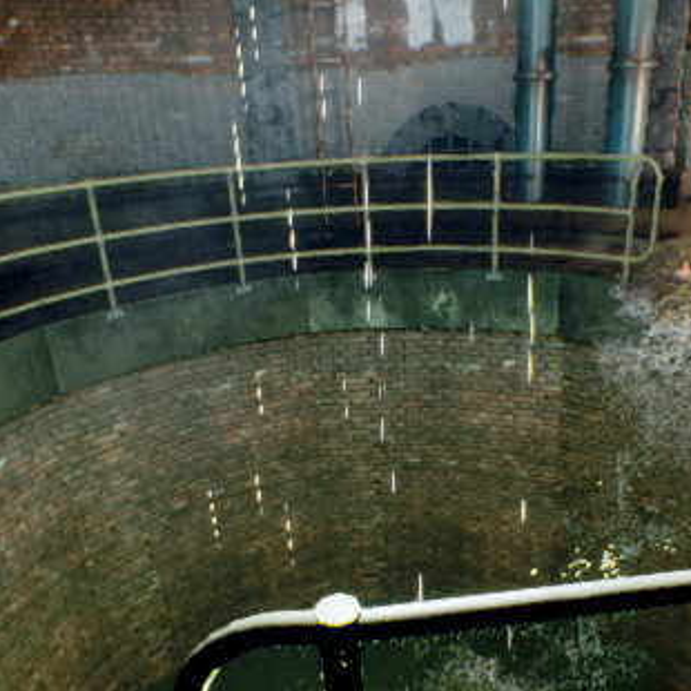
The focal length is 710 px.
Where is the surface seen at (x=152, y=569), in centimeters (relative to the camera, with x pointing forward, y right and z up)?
(867, -233, -277)

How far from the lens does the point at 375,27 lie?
35.2 ft

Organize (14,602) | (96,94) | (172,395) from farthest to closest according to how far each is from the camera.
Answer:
(96,94) > (172,395) > (14,602)

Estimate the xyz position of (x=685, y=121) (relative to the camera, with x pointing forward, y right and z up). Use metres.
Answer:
(9.59, 4.58, 2.96)

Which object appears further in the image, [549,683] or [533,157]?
[549,683]

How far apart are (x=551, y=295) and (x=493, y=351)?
113 centimetres

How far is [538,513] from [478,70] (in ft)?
21.0

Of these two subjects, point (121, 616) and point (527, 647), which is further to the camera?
point (527, 647)

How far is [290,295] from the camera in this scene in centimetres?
835

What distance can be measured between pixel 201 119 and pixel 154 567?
635 centimetres

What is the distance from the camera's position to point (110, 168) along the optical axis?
10537 millimetres

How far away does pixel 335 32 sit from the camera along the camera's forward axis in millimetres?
10751

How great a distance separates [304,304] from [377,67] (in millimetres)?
4454

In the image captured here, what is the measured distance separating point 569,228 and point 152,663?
7.81 m

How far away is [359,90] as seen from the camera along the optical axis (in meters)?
11.0

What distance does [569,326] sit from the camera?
7.74 metres

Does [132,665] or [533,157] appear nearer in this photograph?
[533,157]

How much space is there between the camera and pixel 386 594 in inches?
400

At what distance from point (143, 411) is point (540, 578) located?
5.62 m

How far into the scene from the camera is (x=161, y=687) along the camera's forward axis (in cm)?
910

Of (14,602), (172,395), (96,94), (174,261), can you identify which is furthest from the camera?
(96,94)

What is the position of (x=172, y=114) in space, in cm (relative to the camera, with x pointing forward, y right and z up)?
(1070, -242, 323)

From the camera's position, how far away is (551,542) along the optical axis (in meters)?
9.10
